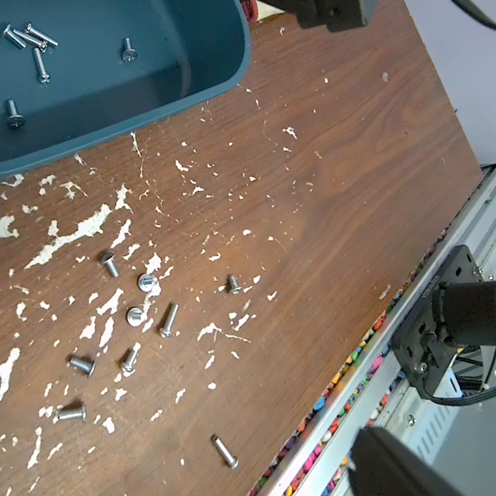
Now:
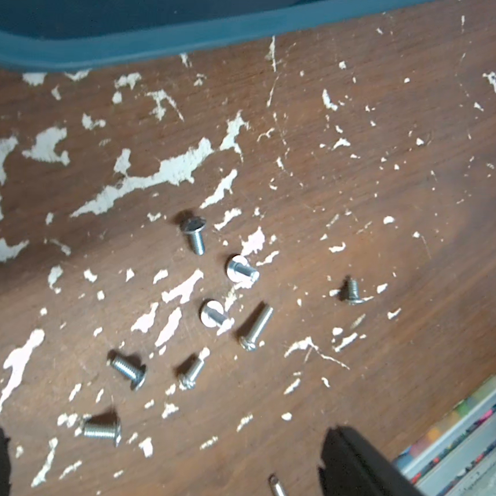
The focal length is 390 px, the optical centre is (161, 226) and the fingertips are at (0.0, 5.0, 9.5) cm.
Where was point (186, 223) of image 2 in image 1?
[103, 258]
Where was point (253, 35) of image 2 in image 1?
[115, 134]
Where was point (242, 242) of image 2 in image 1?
[145, 265]
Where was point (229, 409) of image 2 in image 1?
[166, 386]
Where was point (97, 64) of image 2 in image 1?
[26, 169]
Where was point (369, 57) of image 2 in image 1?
[200, 135]
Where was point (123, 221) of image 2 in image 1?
[60, 265]
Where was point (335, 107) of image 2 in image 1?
[186, 169]
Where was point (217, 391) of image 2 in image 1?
[153, 373]
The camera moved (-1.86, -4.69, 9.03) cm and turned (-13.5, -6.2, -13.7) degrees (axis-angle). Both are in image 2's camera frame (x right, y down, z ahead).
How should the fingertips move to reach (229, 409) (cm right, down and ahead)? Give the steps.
In image 1: (166, 386)
Lens distortion: small
Corrected for the turn = (166, 386) rotated by (13.5, 6.2, 13.7) degrees = (181, 289)
Disparity in y = 289 - 409 = -120 px
Pixels from centre = 289 - 226 = 63 px
Depth = (focal length * move down - pixels from centre * move ahead) / disparity = (390 * (-4.69) - 63 * 9.03) / (-120) = (-1829.1 - 568.89) / (-120) = -2397.99 / (-120) = 20.0 cm
Right of the camera: about 3.5 cm
Down from the camera: about 8.8 cm
From the fingertips = (right, down, depth) - fingertips = (3.5, 8.8, 20.0) - (0.0, 5.0, 9.5) = (3.5, 3.8, 10.5) cm
Would the fingertips close on that exact spot? no
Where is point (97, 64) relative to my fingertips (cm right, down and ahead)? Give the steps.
In image 1: (26, 169)
Lens distortion: small, but non-square pixels can throw off triangulation
Depth: about 8.9 cm
Right of the camera: about -1.5 cm
Down from the camera: about -3.5 cm
From the fingertips = (right, down, depth) - fingertips = (-1.5, -3.5, 8.9) - (0.0, 5.0, 9.5) = (-1.5, -8.5, -0.6) cm
Would the fingertips close on that exact spot? no
